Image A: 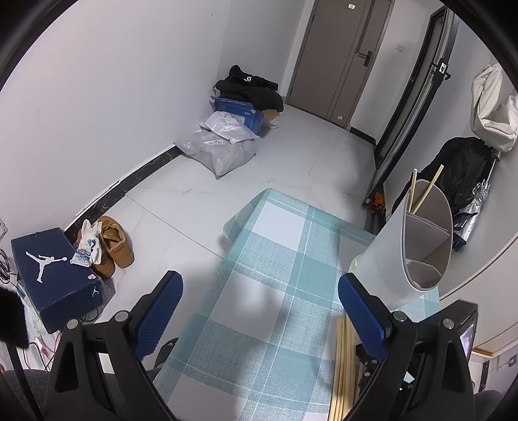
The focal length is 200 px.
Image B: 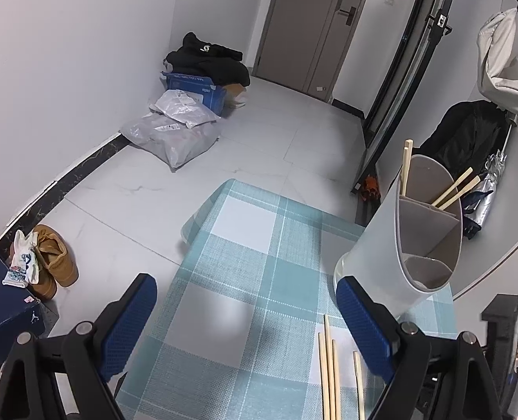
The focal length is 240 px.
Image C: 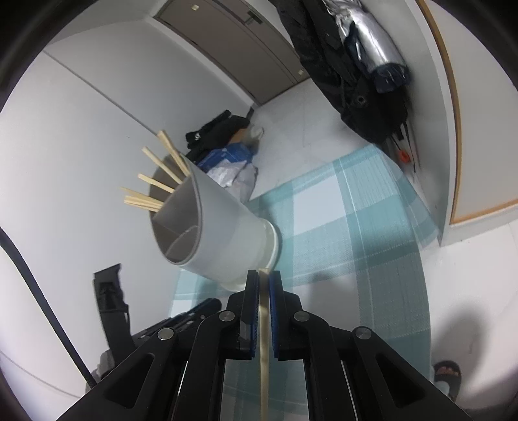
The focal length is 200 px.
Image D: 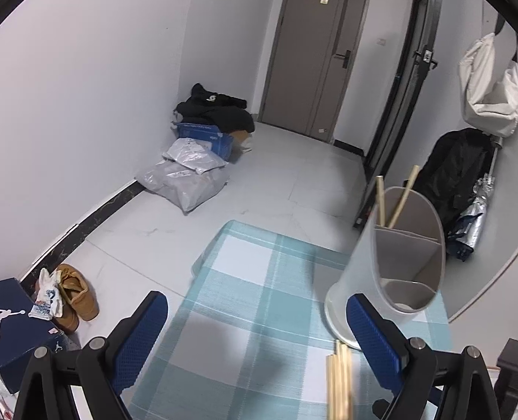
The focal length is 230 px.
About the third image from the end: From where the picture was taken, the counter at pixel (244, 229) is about 307 millimetres away.
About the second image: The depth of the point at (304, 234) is 332 millimetres.
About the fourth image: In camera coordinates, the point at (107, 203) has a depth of 881 millimetres.
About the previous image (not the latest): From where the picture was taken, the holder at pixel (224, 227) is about 204 millimetres away.
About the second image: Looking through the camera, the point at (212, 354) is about 191 millimetres away.
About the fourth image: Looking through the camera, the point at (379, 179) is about 192 millimetres away.
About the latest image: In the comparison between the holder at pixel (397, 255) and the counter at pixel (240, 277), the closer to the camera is the holder.
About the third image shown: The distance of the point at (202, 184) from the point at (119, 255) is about 997 millimetres.
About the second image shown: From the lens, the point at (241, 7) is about 1454 millimetres away.
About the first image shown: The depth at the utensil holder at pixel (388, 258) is 191 millimetres.
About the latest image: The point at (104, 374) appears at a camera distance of 44 millimetres.
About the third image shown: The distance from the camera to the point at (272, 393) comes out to 154 millimetres.
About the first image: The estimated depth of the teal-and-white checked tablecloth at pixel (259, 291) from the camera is 239 millimetres.
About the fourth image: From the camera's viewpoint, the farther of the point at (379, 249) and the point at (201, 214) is the point at (201, 214).
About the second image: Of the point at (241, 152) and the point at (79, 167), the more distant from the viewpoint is the point at (241, 152).
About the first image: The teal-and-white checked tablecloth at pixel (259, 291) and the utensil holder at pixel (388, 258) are 162 millimetres apart.
